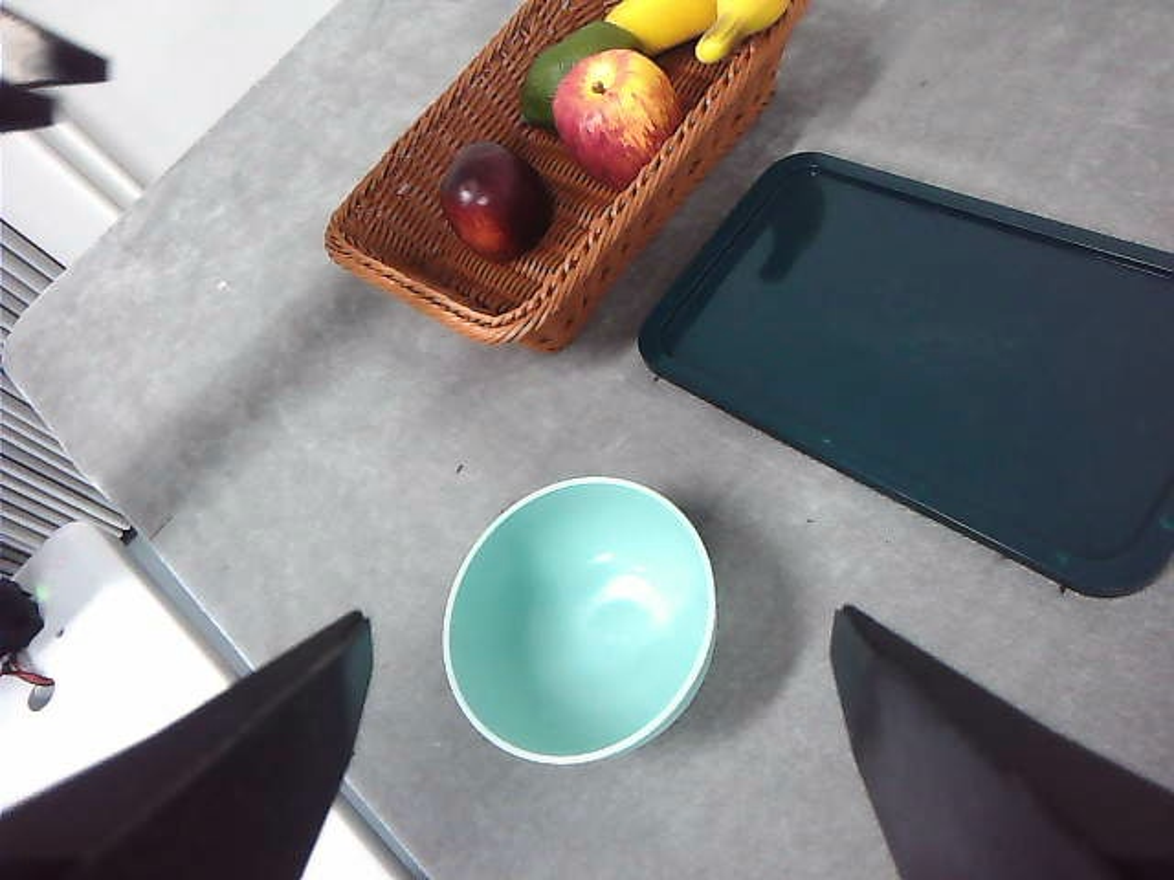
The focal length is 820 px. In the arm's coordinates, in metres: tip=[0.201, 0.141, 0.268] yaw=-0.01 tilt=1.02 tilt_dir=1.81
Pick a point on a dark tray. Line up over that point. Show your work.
Dark tray: at (967, 352)
Where the gripper would land: (841, 862)
Offset right in the image ≈ 0.092 m
Offset up in the image ≈ 0.210 m
Image right, in the arm's axes = (cos(yaw), sin(yaw)) = (cos(-0.01), sin(-0.01)) = (1.000, -0.010)
Image up, in the arm's axes = (-sin(yaw), cos(yaw)) = (0.010, 1.000)
Move = offset right * image right + offset up * image up = 0.092 * (1.000, -0.010) + 0.210 * (0.010, 1.000) = (0.094, 0.209) m
Goal = tip + move = (0.201, 0.141) + (0.094, 0.209) = (0.295, 0.350) m
Distance to move = sqrt(0.094^2 + 0.209^2) = 0.229 m
Lined up before the move (within 0.02 m)? 0.229 >= 0.02, so no
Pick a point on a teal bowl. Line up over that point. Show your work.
Teal bowl: at (580, 615)
Where the gripper would land: (841, 862)
Offset right in the image ≈ -0.103 m
Offset up in the image ≈ 0.106 m
Image right, in the arm's axes = (cos(yaw), sin(yaw)) = (cos(-0.01), sin(-0.01)) = (1.000, -0.010)
Image up, in the arm's axes = (-sin(yaw), cos(yaw)) = (0.010, 1.000)
Move = offset right * image right + offset up * image up = -0.103 * (1.000, -0.010) + 0.106 * (0.010, 1.000) = (-0.102, 0.107) m
Goal = tip + move = (0.201, 0.141) + (-0.102, 0.107) = (0.099, 0.248) m
Distance to move = sqrt((-0.102)^2 + 0.107^2) = 0.148 m
Lined up before the move (within 0.02 m)? 0.148 >= 0.02, so no
